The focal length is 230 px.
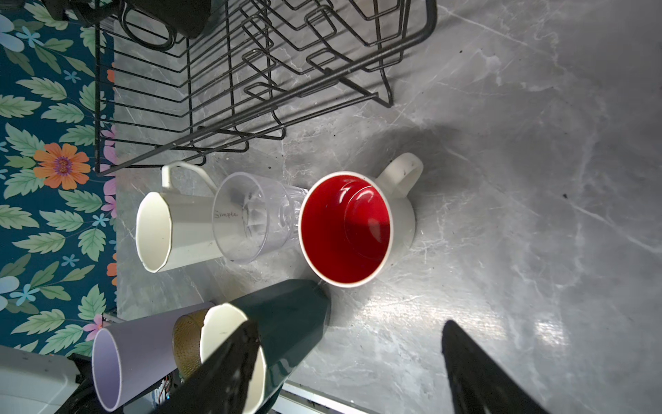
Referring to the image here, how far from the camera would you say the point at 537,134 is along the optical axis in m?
0.187

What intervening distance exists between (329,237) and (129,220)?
58.3 cm

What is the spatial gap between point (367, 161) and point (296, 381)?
0.278 metres

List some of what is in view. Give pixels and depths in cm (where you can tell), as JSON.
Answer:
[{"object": "tall white mug", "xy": [172, 232], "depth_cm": 23.9}, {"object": "red-lined mug", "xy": [346, 229], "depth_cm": 25.7}, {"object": "clear glass", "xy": [247, 215]}]

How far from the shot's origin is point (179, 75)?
1.469 ft

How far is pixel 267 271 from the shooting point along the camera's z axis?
32.9 cm

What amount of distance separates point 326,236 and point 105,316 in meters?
0.753

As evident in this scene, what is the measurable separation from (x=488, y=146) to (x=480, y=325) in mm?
147

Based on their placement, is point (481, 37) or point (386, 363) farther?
point (386, 363)

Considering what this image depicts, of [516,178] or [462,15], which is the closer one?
[516,178]

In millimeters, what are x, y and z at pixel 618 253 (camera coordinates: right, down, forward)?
(193, 36, 164)

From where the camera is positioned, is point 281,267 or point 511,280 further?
point 281,267

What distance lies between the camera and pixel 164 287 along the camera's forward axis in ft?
1.508

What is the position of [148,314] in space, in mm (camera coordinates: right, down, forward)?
(-420, 227, 490)

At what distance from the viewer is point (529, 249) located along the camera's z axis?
7.41 inches

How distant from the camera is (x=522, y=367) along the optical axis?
0.189 meters

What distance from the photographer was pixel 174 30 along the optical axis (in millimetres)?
368

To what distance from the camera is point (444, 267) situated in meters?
0.218
